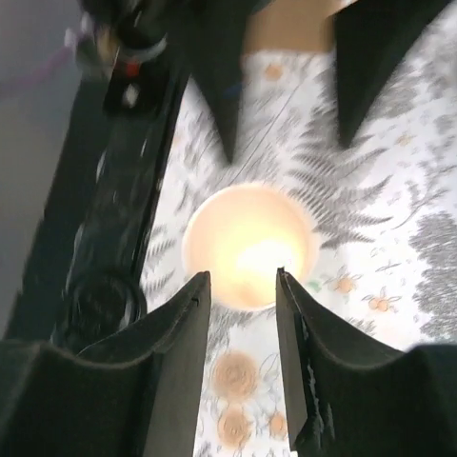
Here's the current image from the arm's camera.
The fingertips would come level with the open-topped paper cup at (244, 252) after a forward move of 13 cm.
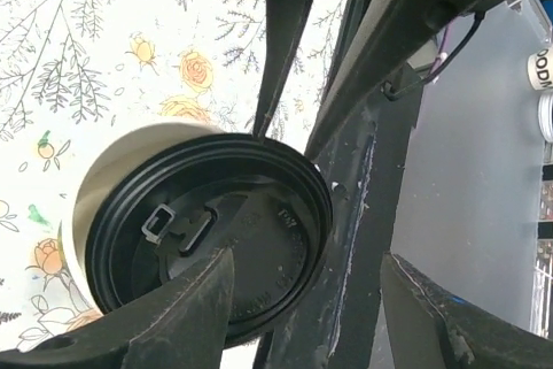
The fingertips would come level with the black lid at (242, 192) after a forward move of 4 cm.
